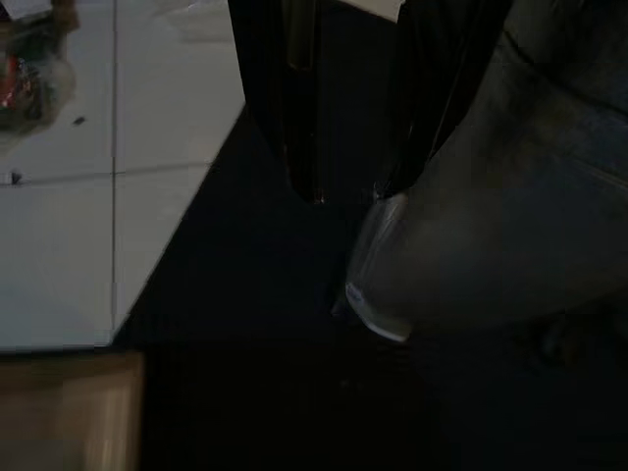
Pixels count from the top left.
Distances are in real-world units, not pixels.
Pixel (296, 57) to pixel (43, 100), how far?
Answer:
870 millimeters
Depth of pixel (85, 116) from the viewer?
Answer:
730 millimeters
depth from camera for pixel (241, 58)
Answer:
77 millimeters
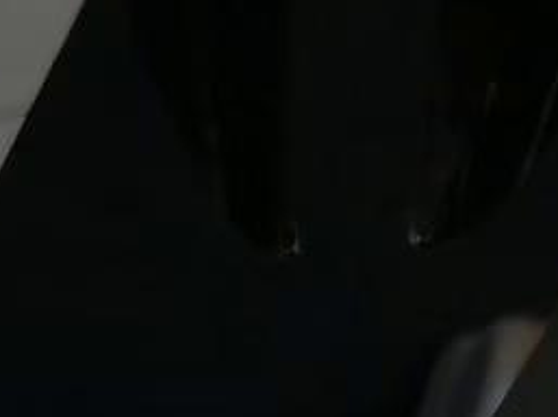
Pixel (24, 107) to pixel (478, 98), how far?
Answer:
684 millimeters
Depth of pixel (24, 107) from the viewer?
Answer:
724 millimeters
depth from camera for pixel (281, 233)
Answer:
103 millimeters
